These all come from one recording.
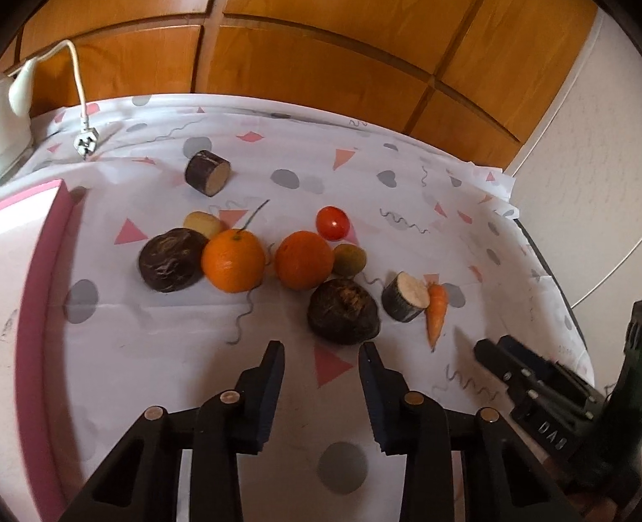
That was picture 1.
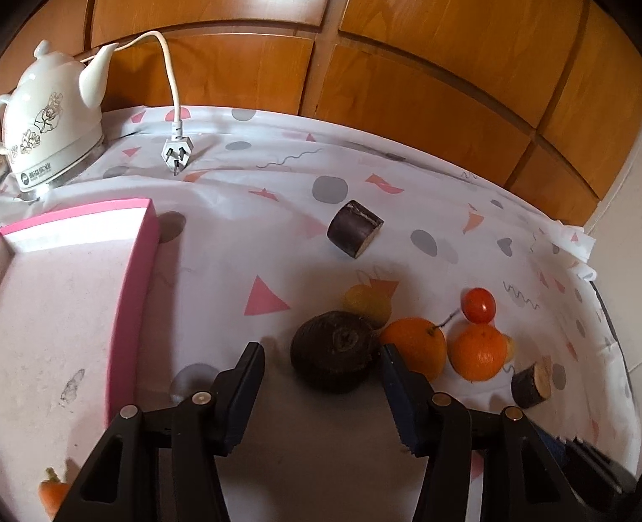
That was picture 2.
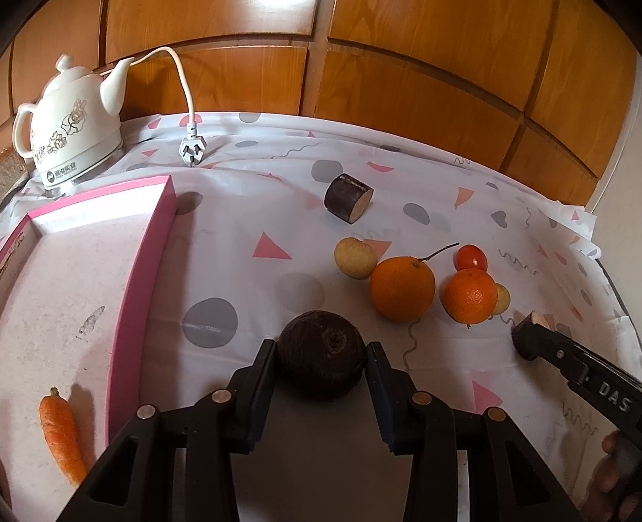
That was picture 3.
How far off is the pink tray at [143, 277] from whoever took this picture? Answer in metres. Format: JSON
{"result_m": 0.113}
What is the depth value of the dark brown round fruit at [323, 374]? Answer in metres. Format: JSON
{"result_m": 0.097}
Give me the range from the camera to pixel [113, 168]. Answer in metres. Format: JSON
{"result_m": 0.236}
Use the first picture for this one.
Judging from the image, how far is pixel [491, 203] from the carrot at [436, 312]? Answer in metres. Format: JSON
{"result_m": 0.369}
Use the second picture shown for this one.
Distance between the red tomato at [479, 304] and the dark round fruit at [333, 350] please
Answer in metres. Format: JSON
{"result_m": 0.129}
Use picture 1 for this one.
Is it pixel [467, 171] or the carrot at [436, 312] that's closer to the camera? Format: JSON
{"result": "carrot at [436, 312]"}
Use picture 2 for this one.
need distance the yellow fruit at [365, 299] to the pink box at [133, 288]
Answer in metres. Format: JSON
{"result_m": 0.125}
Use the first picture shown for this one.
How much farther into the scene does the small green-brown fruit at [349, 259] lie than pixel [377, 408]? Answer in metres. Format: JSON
{"result_m": 0.112}
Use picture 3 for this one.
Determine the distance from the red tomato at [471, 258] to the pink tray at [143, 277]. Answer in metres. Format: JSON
{"result_m": 0.227}
